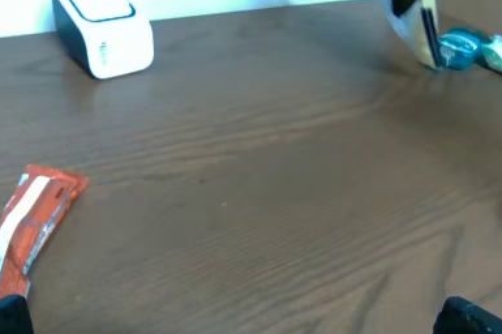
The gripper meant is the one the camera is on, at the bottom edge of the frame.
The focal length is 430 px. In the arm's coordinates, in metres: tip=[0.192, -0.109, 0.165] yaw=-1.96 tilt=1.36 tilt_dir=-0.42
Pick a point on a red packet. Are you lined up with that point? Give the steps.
Red packet: pixel (48, 188)
Going straight down, the gripper lands: below the picture
Error right in the picture: about -0.131 m
Error up in the picture: about 0.216 m
Picture right, in the arm's axes = (cos(yaw), sin(yaw)) = (cos(-1.96), sin(-1.96)) = (-0.379, -0.925)
Picture up, in the arm's axes = (-sin(yaw), cos(yaw)) = (0.925, -0.379)
Move = error right * picture right + error up * picture up = -0.131 * (-0.379, -0.925) + 0.216 * (0.925, -0.379) = (0.249, 0.039) m
New position = tip + move = (0.192, -0.109) + (0.249, 0.039) = (0.441, -0.070) m
Length of the move = sqrt(0.249^2 + 0.039^2) = 0.252 m
Lined up (within 0.02 m)? 0.252 >= 0.02, so no
